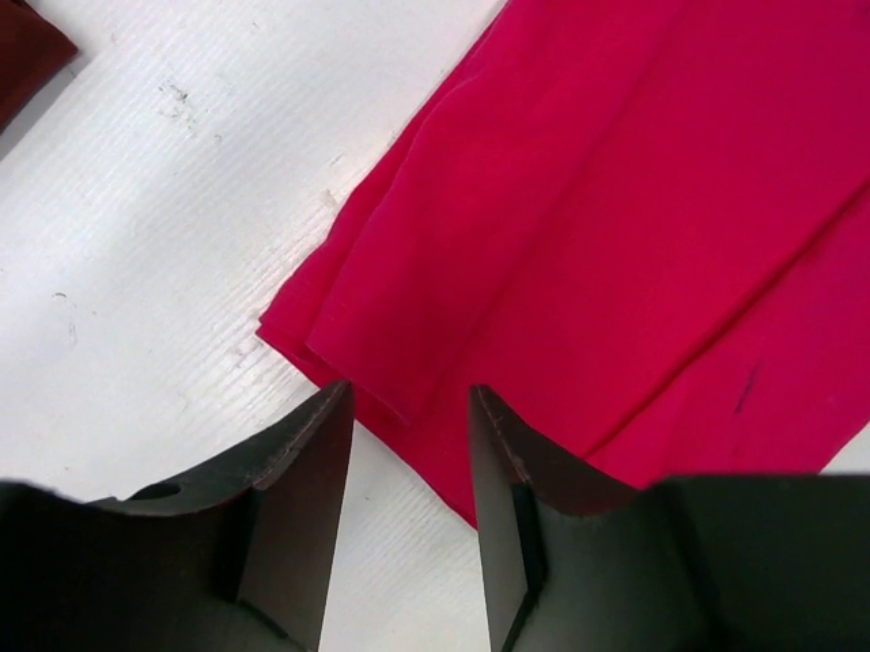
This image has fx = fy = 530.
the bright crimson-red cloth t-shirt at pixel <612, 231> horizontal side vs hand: Right.
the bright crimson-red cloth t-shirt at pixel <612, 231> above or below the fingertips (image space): Above.
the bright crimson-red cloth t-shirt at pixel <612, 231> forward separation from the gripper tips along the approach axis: 93 mm.
